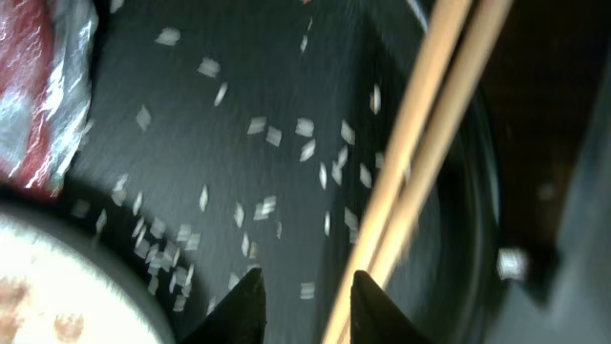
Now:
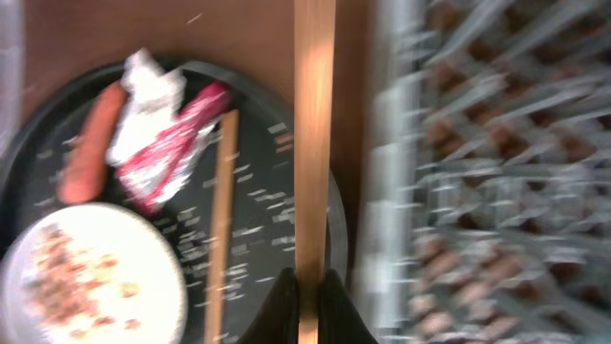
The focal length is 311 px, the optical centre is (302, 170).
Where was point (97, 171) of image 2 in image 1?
out of view
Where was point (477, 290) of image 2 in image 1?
out of view
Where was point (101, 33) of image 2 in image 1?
out of view
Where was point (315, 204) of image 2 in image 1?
moved
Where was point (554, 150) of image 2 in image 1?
out of view
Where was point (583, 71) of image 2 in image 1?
out of view
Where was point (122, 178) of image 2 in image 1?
out of view
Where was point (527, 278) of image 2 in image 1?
out of view
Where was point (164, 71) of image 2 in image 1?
out of view
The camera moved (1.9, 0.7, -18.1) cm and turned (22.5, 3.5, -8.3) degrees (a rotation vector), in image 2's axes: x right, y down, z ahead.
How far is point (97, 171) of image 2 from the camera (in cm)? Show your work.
Match in image 1: out of view, so can't triangulate
Estimated depth ≈ 30.0 cm
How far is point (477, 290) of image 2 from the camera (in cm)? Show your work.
Match in image 1: out of view, so can't triangulate
Estimated depth ≈ 27.1 cm
